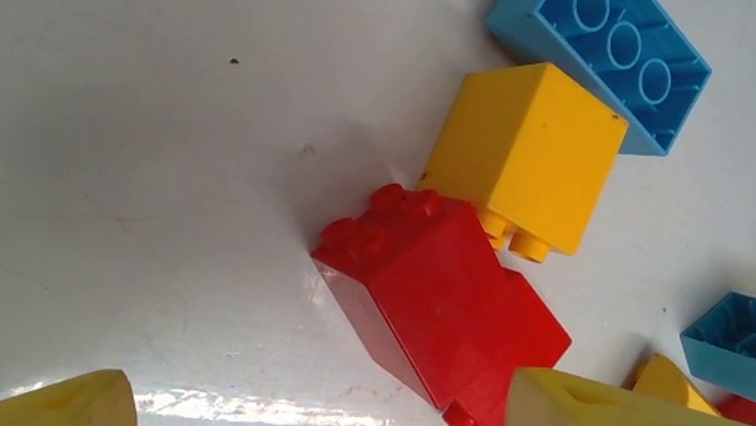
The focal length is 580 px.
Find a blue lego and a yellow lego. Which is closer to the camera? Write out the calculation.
Blue lego: pixel (604, 31), depth ≈ 15.7 cm
Yellow lego: pixel (527, 156), depth ≈ 13.7 cm
Depths: 13.7 < 15.7
Closer: yellow lego
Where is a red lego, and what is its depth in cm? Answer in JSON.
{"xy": [442, 303], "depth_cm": 13.1}
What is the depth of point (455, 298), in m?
0.132
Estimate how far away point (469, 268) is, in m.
0.133
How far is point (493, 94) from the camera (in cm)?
15.0
